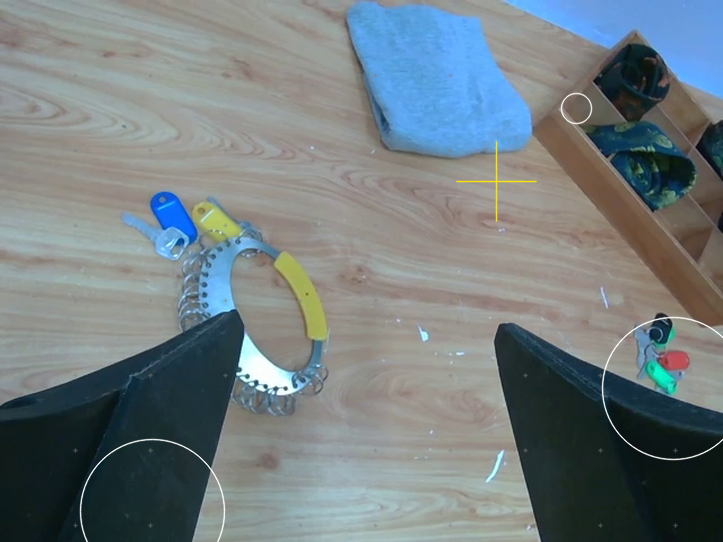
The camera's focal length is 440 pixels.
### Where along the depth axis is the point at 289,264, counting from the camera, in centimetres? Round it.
38 cm

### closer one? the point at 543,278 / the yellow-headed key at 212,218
the yellow-headed key at 212,218

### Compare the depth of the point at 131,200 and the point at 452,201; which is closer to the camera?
the point at 131,200

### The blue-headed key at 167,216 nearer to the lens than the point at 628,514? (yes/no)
no

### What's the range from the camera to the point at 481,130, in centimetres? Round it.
48 cm

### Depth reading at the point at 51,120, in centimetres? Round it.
34 cm

